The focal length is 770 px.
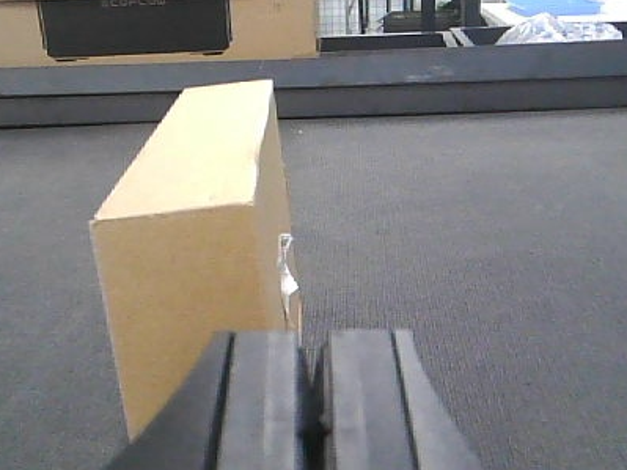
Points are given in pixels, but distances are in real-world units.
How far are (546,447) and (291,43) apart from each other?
70.1 centimetres

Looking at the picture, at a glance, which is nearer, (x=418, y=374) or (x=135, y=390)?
(x=418, y=374)

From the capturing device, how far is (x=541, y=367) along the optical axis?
17.09 inches

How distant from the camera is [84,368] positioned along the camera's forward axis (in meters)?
0.447

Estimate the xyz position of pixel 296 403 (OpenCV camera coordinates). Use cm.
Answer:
(-0.2, 2.0, 9.4)

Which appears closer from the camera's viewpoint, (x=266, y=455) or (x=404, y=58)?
(x=266, y=455)

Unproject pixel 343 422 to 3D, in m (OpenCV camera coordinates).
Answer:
(0.003, 0.021, 0.092)

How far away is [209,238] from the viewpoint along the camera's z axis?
0.250m

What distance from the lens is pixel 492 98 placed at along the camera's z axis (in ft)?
3.143

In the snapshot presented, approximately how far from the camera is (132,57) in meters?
0.968

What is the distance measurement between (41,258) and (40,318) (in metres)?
0.100

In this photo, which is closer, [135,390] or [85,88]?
[135,390]

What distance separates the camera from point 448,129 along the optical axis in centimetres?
89.3

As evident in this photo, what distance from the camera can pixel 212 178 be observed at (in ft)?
0.900

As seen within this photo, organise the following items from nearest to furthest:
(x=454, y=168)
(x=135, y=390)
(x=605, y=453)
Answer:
(x=135, y=390) → (x=605, y=453) → (x=454, y=168)

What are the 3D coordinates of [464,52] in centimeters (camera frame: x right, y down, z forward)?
(18.4, -22.3, 93.9)

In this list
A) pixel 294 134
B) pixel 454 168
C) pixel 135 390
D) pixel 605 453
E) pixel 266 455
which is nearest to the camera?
pixel 266 455

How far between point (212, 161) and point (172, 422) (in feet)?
0.695

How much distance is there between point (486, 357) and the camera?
0.445 meters

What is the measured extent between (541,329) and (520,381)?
5.8 cm

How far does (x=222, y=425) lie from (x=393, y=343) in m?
0.028

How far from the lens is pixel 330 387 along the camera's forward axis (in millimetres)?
98

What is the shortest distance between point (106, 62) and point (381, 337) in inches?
36.61
